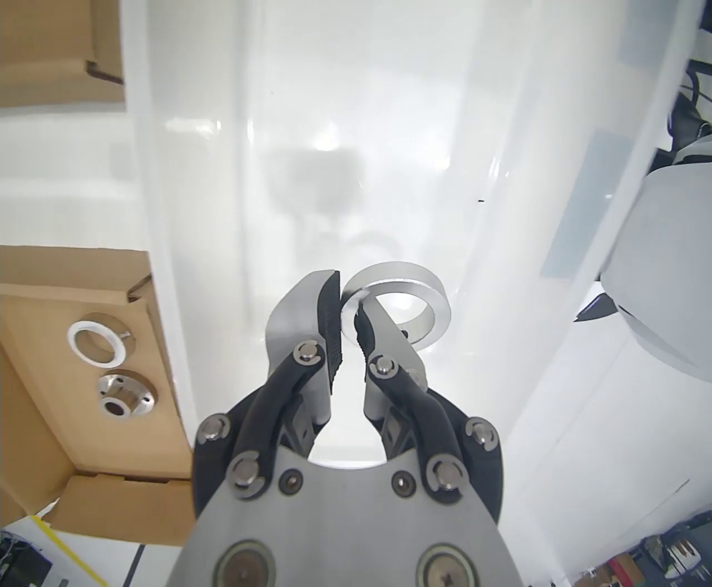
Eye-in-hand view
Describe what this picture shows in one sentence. A two-fingered robot gripper reaches into a white plastic bin toward a silver metal ring, with a cardboard box holding two more metal parts on the left.
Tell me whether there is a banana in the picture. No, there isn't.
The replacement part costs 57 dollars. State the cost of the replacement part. 57 dollars
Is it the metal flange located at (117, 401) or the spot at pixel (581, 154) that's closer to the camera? the spot at pixel (581, 154)
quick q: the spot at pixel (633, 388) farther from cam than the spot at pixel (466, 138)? yep
